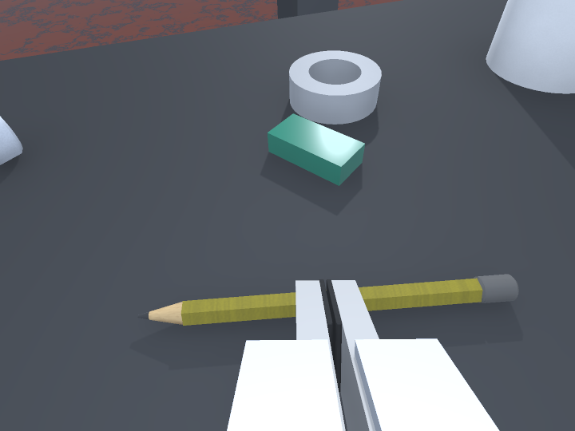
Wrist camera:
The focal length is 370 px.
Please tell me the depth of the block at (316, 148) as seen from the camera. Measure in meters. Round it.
0.19 meters
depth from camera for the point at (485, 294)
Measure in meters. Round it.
0.14 meters
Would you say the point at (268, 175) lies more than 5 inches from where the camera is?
Yes
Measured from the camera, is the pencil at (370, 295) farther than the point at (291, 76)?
No
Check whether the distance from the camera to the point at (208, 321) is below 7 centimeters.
No
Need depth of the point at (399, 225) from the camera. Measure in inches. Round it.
7 inches
